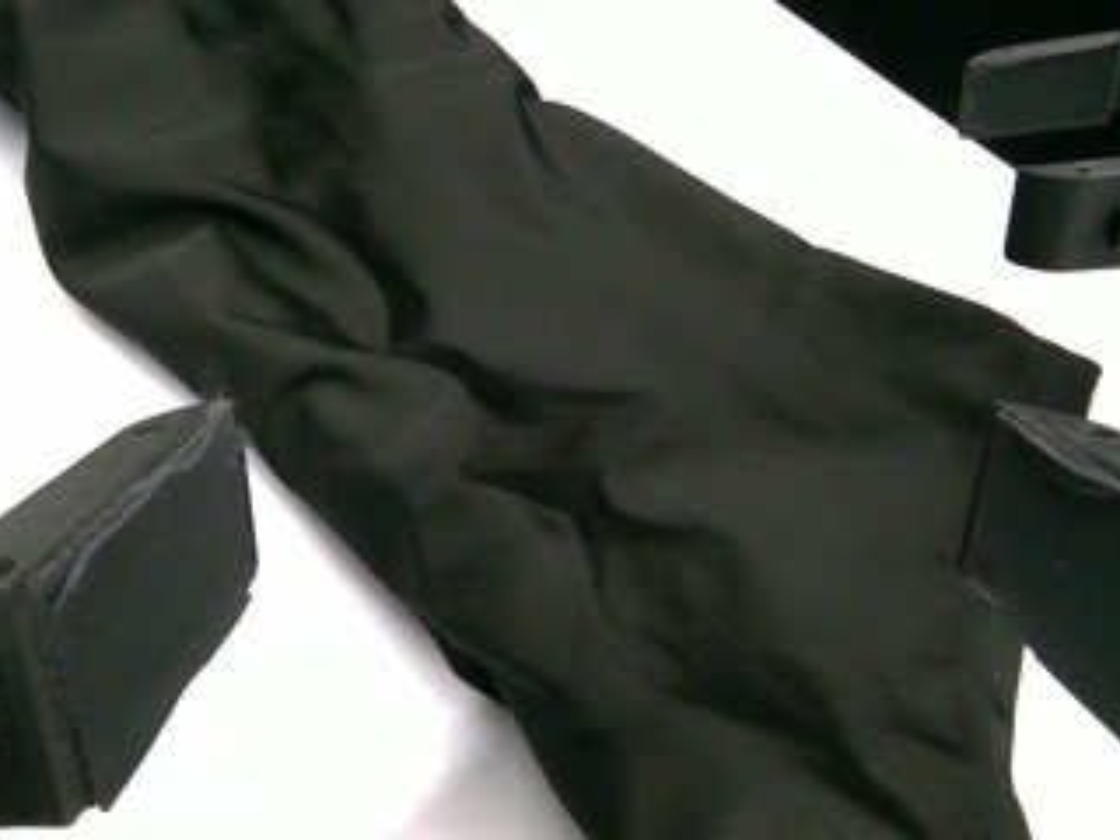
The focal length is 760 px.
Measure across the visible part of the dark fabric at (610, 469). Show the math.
Physical span ≈ 25.1 cm
Opposite edges: (32, 145), (1012, 695)
Apparent span = √((1012 - 32)² + (695 - 145)²) = 1124 px
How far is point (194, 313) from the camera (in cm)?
16.2
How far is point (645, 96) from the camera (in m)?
0.346
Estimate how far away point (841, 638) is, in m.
0.165
